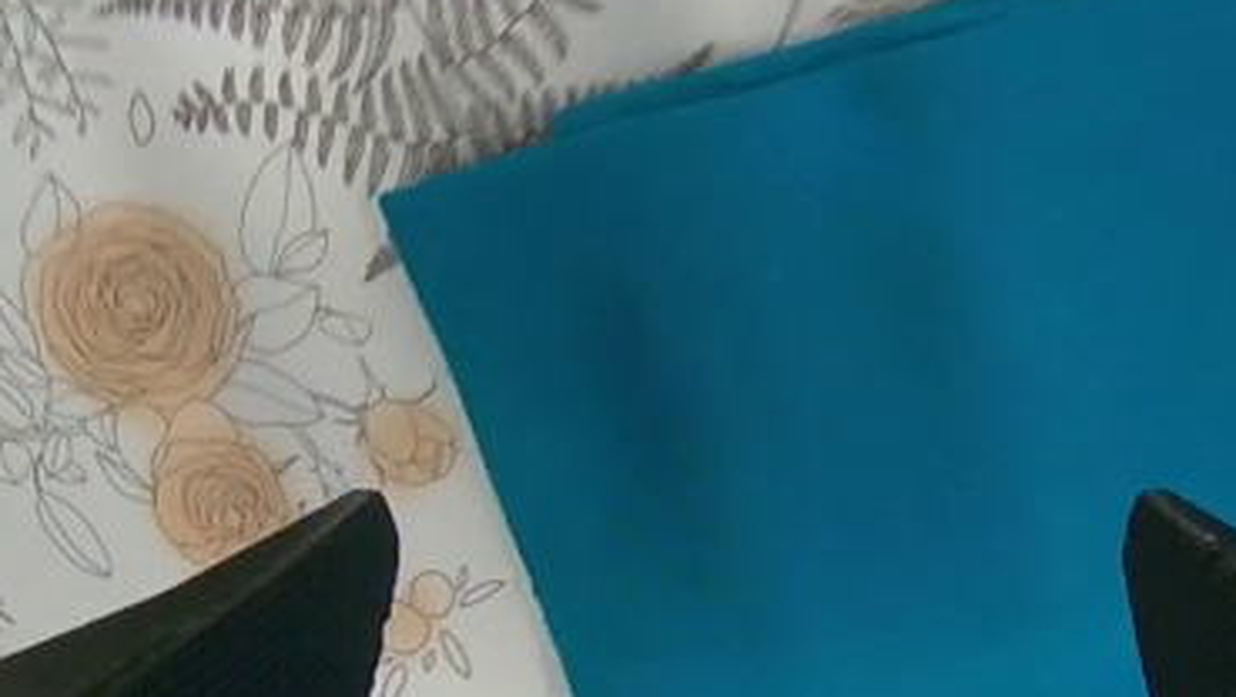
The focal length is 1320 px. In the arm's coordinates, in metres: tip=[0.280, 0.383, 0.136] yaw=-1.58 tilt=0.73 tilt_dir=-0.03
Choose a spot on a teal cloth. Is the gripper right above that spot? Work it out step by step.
Teal cloth: at (1224, 209)
Where the gripper would land: (753, 385)
Offset right in the picture ≈ 0.084 m
Offset up in the picture ≈ 0.032 m
Picture right, in the arm's axes = (cos(yaw), sin(yaw)) = (cos(-1.58), sin(-1.58)) = (-0.009, -1.000)
Picture up, in the arm's axes = (-sin(yaw), cos(yaw)) = (1.000, -0.009)
Move = offset right × picture right + offset up × picture up = 0.084 × (-0.009, -1.000) + 0.032 × (1.000, -0.009) = (0.031, -0.084) m
New position = tip + move = (0.280, 0.383) + (0.031, -0.084) = (0.311, 0.299) m
Length of the move = √(0.031² + (-0.084)²) = 0.090 m
Lined up (within 0.02 m)? 0.090 ≥ 0.02, so no
